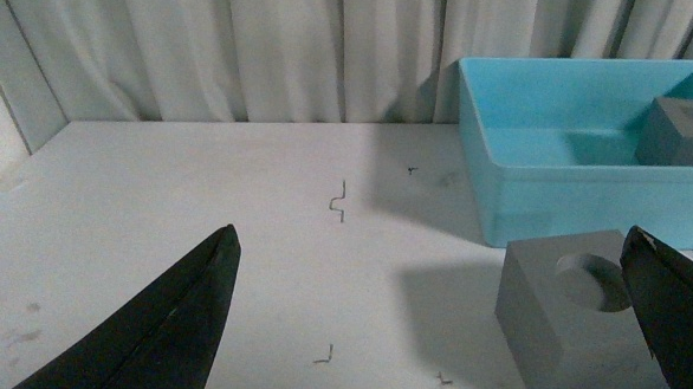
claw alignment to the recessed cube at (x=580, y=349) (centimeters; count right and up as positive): [11.0, -17.9]
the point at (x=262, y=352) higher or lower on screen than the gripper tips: lower
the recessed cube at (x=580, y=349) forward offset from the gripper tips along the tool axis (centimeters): 9.7
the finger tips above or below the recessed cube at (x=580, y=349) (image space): above
